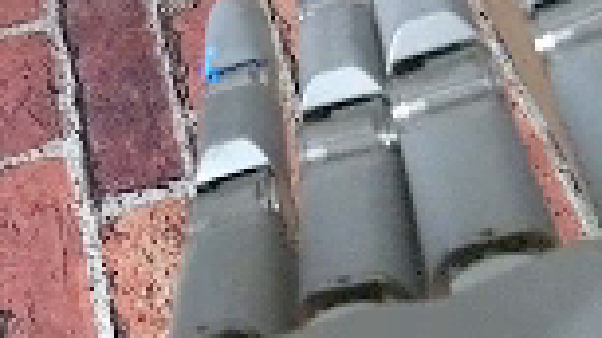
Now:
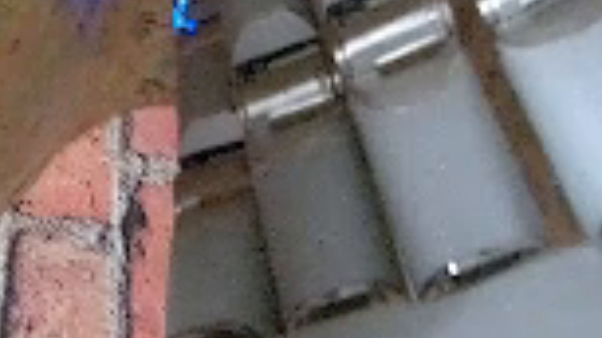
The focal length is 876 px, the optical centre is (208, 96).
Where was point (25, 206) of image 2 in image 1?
hidden
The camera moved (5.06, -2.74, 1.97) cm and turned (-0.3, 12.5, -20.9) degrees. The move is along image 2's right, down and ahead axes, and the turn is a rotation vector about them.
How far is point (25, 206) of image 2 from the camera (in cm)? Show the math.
Match in image 1: hidden, so can't triangulate
Estimated depth ≈ 49.9 cm
